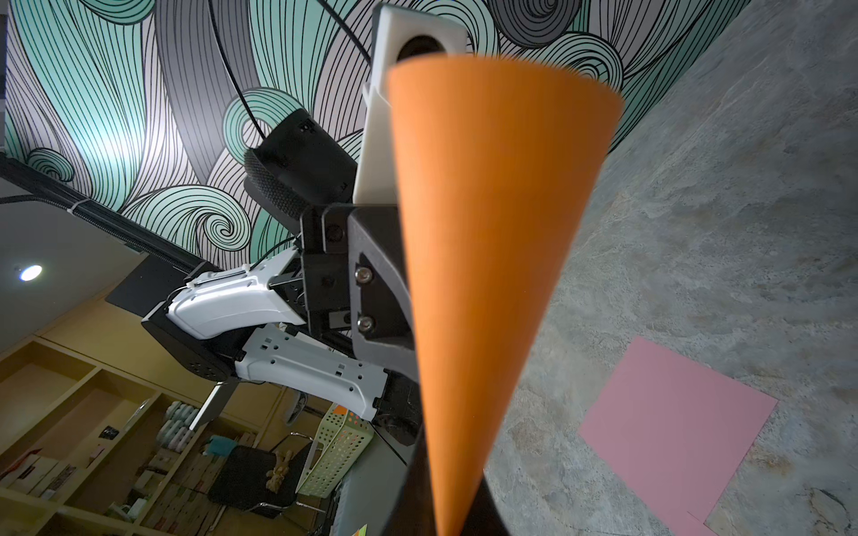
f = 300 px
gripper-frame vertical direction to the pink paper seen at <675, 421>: Down.
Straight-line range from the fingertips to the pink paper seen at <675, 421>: 10.7 inches.
